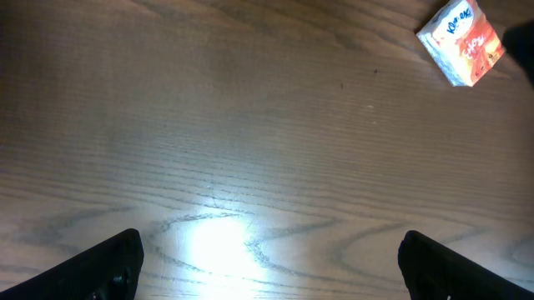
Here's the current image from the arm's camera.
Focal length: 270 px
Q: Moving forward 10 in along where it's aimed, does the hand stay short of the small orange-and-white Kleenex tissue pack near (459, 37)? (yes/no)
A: No
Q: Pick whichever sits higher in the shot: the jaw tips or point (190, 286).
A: The jaw tips
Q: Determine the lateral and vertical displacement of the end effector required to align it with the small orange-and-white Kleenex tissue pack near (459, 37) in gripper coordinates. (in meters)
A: 0.177 m to the right, 0.057 m up
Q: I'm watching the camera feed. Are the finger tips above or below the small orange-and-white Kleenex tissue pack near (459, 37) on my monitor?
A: Below
